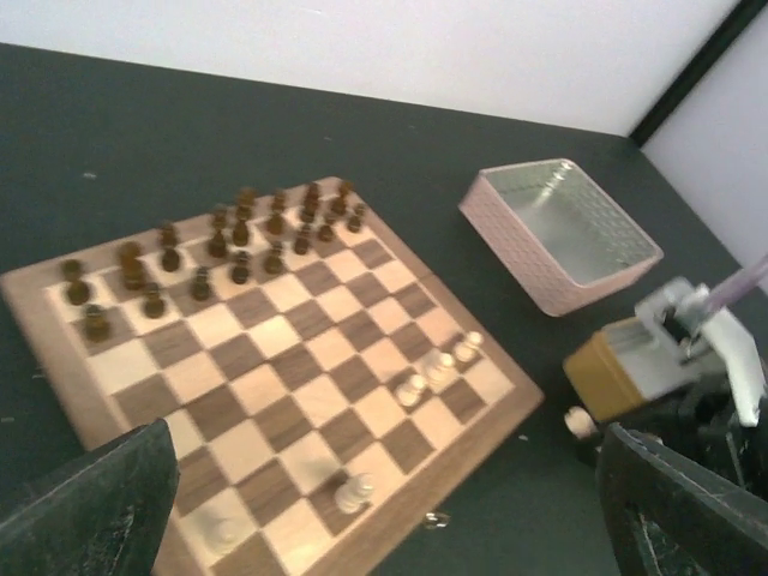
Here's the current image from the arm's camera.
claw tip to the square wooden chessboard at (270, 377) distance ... 0.240 meters
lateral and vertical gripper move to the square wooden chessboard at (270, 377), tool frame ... 0.082 meters to the left; 0.120 meters down
